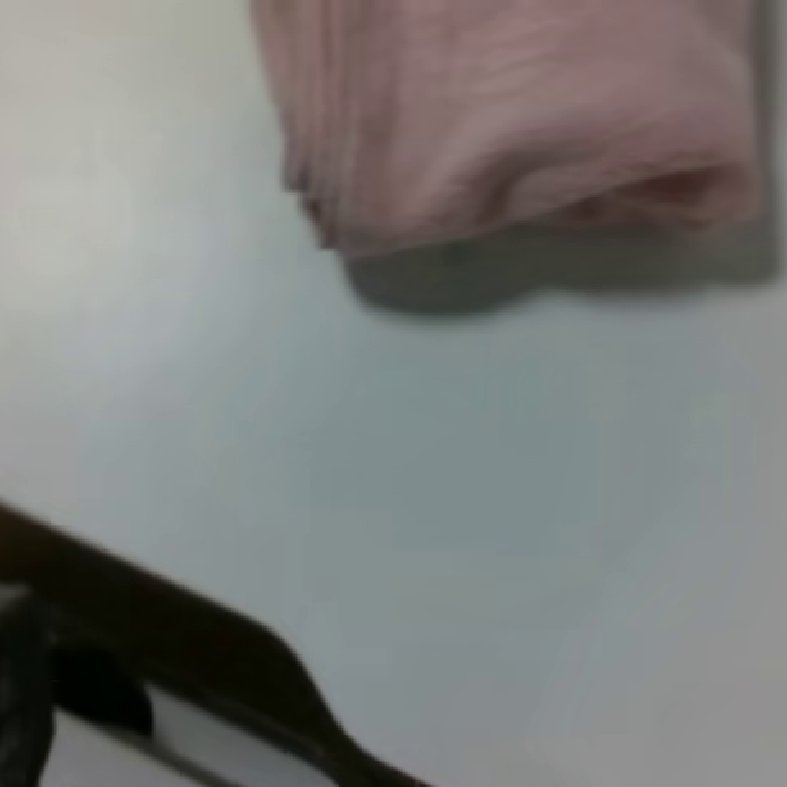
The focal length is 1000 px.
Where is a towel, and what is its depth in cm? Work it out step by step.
Pixel: (523, 115)
Opposite edges: (282, 127), (755, 127)
Size in pixels = 755 − 282 = 473 px
True size ≈ 16.5 cm
Depth = focal length × true size ÷ size in pixels = 1000 × 16.5 ÷ 473 = 34.9 cm
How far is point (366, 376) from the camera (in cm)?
37.9
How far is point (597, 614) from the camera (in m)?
0.354
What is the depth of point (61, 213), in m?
0.400
